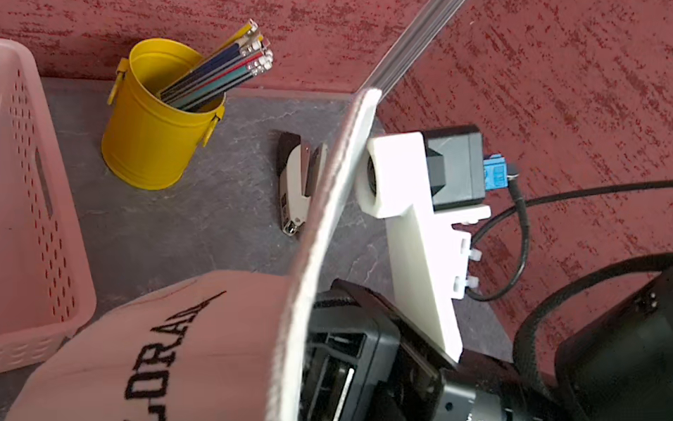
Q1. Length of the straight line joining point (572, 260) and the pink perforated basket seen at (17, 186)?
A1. About 68.8 centimeters

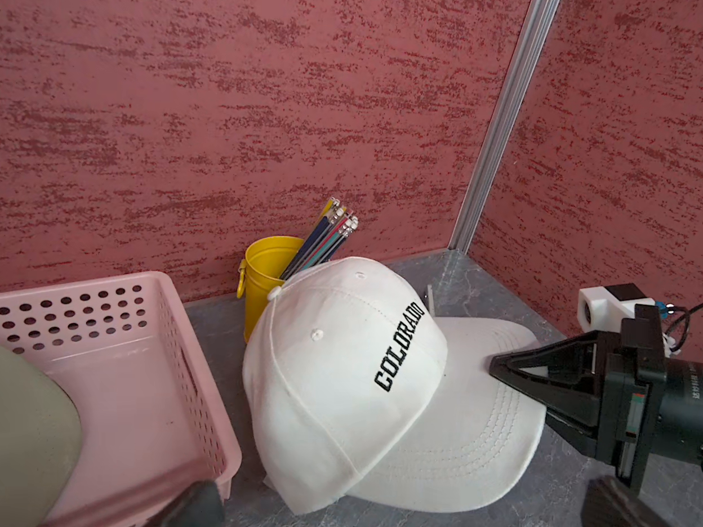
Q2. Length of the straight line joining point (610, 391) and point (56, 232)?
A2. About 52.5 centimeters

